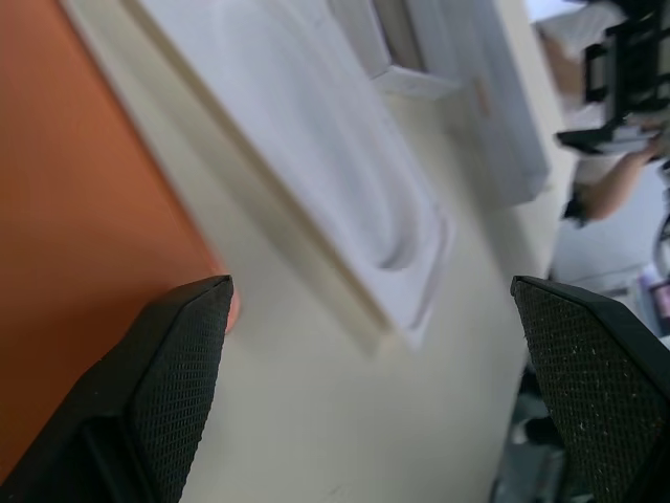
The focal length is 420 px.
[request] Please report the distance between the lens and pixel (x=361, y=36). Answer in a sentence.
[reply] The camera is 206 mm from pixel (x=361, y=36).
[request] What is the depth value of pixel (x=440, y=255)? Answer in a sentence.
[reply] I'd estimate 230 mm.
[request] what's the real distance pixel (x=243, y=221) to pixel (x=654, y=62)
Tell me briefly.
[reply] Just about 261 mm.
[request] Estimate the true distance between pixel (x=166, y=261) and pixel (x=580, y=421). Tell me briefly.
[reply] Straight line: 92 mm.
